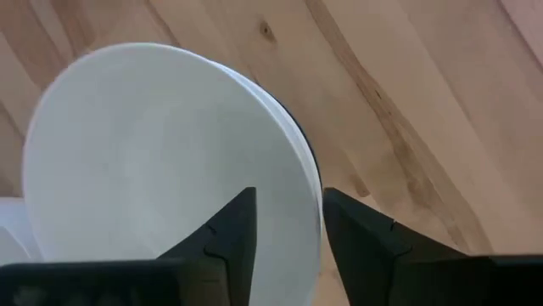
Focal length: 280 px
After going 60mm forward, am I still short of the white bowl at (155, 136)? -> No.
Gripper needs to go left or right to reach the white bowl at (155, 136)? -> Left.
